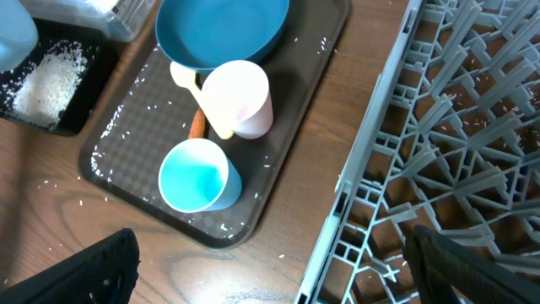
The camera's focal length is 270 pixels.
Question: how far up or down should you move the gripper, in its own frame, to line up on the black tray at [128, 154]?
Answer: 10.2 cm down

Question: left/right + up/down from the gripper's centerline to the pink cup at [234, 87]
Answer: 4.1 cm left; 0.2 cm up

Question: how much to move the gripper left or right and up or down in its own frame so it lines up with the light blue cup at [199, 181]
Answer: 8.5 cm left; 10.5 cm down

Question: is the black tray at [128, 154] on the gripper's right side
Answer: nope

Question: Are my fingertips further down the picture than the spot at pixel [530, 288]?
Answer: nope

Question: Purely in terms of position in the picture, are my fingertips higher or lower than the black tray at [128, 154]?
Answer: lower

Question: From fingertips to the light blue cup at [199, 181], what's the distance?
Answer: 25.8 cm

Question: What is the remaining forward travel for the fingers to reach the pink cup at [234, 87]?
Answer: 26.4 cm

